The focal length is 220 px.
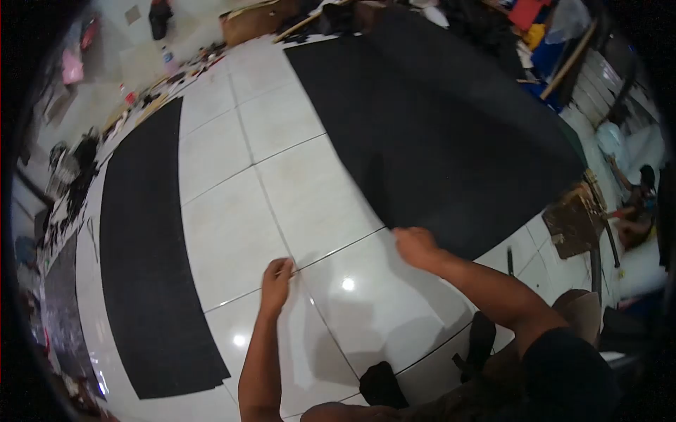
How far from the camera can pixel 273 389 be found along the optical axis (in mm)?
308

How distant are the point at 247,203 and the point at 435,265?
1.873 ft

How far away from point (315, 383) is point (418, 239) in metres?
0.482

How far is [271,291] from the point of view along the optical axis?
407mm

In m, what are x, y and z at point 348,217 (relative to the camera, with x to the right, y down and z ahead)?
(0.017, 0.003, 0.626)

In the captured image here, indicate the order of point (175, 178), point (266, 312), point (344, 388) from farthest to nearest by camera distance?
1. point (175, 178)
2. point (344, 388)
3. point (266, 312)

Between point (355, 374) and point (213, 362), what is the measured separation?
0.425 m

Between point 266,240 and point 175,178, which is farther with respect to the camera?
point 175,178

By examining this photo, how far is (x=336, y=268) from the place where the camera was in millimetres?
581

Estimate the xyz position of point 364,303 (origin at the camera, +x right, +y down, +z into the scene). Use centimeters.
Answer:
(5.7, 23.3, 54.6)

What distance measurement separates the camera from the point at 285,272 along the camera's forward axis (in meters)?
0.438

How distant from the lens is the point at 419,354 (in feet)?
1.603

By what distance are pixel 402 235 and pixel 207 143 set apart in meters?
0.839

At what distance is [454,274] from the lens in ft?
1.129

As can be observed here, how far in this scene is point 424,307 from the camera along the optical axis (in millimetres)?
535

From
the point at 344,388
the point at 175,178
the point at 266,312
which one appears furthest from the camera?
the point at 175,178

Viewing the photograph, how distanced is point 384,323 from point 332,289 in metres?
0.171

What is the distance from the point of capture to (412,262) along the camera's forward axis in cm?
41.1

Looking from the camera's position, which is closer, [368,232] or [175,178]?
[368,232]

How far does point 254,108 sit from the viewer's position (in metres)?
0.775

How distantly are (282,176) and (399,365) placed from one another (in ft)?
2.216

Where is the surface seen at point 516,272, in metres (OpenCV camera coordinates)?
(0.604, 0.193, 0.554)
